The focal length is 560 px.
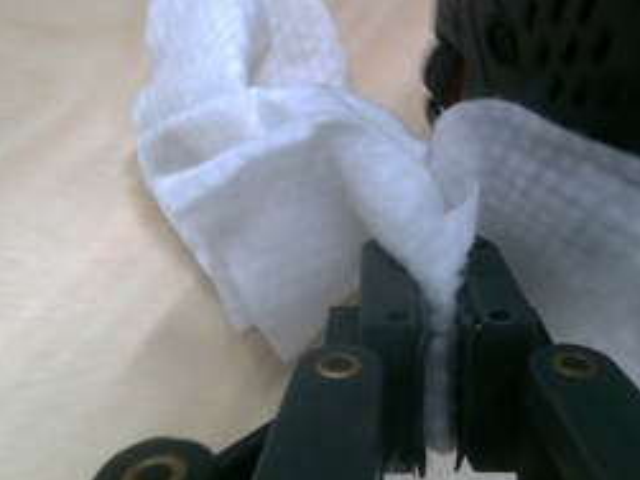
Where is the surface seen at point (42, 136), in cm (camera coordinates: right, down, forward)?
(-6.4, -2.4, 13.5)

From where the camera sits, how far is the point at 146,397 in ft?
0.390

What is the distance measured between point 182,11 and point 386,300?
0.085 metres

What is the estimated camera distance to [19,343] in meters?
0.114

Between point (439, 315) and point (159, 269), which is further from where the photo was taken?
point (159, 269)

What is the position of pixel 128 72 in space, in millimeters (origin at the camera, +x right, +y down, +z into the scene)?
(-50, -44, 151)

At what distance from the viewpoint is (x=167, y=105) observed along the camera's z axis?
0.381 feet

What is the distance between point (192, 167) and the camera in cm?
11.2

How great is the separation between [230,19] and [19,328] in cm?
7.6

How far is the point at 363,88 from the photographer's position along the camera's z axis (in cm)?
18.5

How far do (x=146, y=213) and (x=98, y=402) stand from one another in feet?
0.146

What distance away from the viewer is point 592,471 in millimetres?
50

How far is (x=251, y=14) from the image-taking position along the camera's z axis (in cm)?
12.3

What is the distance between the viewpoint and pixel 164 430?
0.385 feet

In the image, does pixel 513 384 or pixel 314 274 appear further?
pixel 314 274

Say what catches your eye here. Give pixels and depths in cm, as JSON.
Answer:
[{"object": "crumpled white wipe", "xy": [302, 180], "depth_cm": 9.8}]

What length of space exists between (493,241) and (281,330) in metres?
0.046
